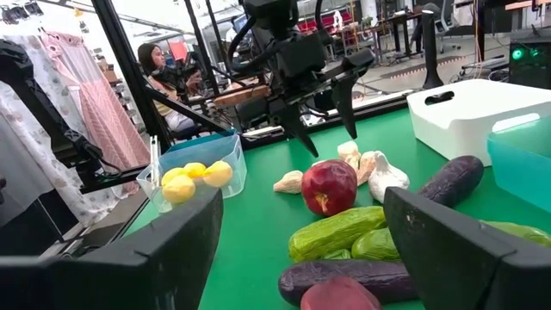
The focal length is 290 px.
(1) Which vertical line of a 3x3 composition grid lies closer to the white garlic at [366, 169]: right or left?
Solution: right
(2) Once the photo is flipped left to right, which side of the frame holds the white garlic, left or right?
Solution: left
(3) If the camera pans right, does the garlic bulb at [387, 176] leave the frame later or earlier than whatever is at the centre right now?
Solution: later
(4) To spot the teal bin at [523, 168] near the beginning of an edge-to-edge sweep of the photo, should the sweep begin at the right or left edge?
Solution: right
